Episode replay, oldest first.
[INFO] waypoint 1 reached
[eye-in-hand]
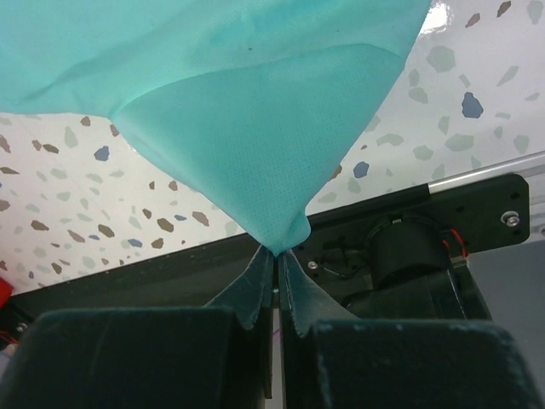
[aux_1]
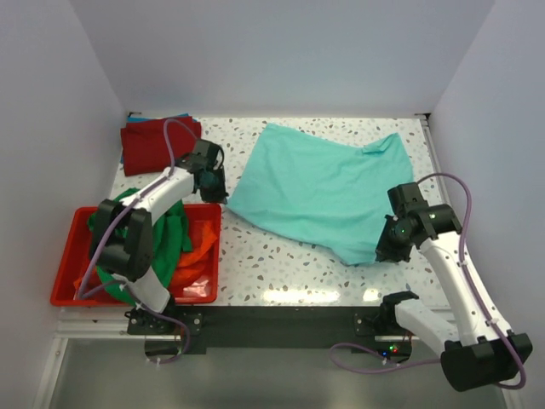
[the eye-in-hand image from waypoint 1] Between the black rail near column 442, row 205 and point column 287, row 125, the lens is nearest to point column 287, row 125.
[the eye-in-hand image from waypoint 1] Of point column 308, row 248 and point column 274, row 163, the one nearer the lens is point column 274, row 163.
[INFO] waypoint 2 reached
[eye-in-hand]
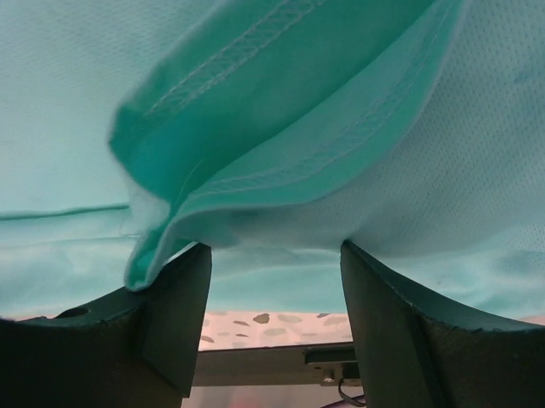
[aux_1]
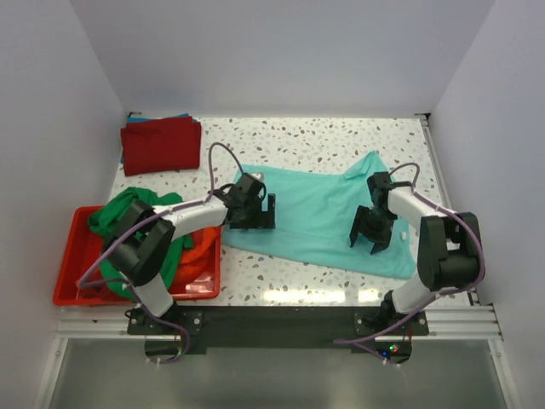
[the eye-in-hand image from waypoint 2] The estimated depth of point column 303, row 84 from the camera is 9.1 cm.
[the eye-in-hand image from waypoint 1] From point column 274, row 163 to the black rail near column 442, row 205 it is 18.7 cm.
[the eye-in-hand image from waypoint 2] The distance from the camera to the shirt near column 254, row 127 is 10.3 cm.
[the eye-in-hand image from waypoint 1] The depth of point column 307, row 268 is 33.4 cm.
